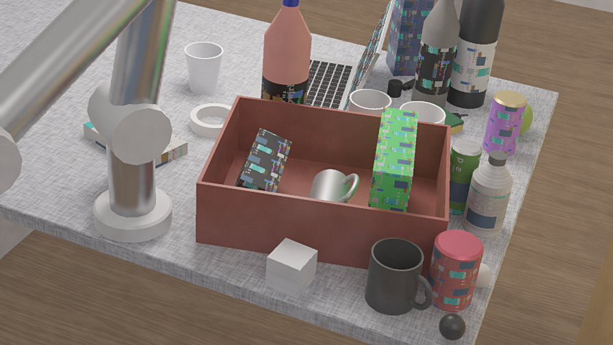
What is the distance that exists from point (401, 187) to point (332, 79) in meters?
0.634

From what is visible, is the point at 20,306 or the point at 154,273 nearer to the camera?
the point at 20,306

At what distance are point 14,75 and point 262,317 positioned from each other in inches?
58.34

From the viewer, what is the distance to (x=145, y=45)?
125.5 centimetres

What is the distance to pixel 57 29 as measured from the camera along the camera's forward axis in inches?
44.53

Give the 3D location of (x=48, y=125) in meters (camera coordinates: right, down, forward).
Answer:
(-0.509, -0.092, 1.691)

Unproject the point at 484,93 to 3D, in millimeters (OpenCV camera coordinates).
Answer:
(389, -173, 1879)

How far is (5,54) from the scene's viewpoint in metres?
1.928

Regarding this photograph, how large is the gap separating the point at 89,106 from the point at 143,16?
0.661 feet

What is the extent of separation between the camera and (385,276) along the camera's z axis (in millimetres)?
1276

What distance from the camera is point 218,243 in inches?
55.78

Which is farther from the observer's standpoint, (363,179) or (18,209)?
(363,179)

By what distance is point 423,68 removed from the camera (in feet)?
5.954

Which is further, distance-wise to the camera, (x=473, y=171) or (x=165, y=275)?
(x=165, y=275)

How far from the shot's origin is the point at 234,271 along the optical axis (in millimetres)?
1370

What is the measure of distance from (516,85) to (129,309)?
1.239 m

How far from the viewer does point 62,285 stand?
2.504 metres
